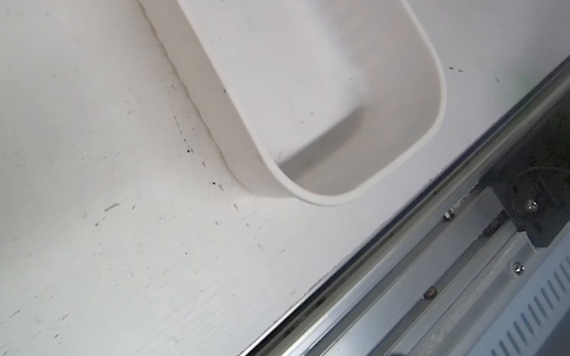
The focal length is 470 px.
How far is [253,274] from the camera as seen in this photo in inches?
13.05

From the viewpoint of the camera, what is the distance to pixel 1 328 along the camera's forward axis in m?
0.24

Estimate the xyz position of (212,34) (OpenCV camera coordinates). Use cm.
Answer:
(-5.3, -9.9, 33.8)

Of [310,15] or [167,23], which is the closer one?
[167,23]

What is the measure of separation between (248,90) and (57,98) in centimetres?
13.9

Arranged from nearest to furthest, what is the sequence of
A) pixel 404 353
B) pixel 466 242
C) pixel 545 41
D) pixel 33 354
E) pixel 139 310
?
pixel 33 354 < pixel 139 310 < pixel 404 353 < pixel 466 242 < pixel 545 41

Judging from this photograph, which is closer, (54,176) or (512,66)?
(54,176)

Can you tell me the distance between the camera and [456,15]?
48.3 cm

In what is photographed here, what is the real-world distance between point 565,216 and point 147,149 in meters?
0.36

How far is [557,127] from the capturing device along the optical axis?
0.49 m

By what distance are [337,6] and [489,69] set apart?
18.1 centimetres

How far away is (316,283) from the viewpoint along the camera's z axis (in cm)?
35.8

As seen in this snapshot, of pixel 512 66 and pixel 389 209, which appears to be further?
pixel 512 66

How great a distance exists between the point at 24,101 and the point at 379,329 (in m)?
0.28

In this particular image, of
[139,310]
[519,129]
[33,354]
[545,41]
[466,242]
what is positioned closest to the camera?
[33,354]

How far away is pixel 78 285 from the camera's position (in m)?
0.27

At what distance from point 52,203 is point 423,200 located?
291 mm

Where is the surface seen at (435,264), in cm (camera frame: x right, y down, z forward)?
(10.6, 5.8, 41.6)

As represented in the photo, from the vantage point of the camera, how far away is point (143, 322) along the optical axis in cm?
28.6

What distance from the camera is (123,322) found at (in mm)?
279

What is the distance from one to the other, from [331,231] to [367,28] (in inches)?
5.68

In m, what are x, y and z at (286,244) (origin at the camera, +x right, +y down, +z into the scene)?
(-0.003, 0.042, 0.349)

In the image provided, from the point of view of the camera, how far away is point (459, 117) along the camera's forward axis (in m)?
0.46
